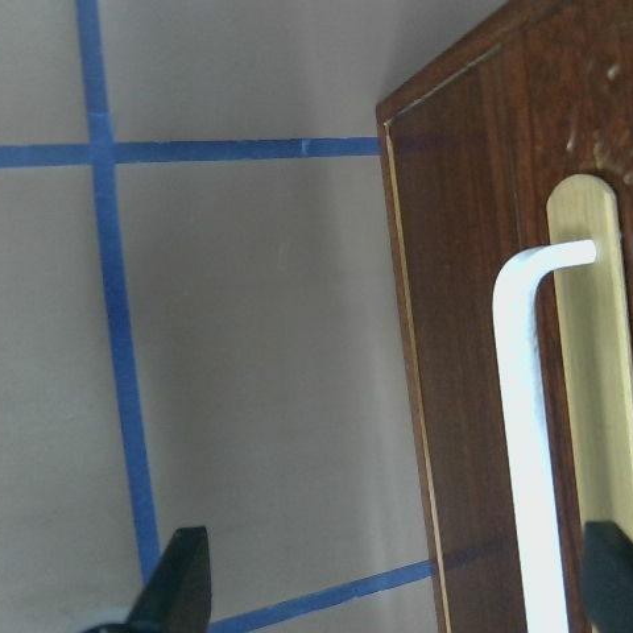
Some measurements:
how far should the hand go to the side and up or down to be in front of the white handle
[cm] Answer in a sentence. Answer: You'd go 4.0 cm to the right and 6.2 cm up.
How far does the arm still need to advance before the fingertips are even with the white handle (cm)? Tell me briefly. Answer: 3.7 cm from the fingertips.
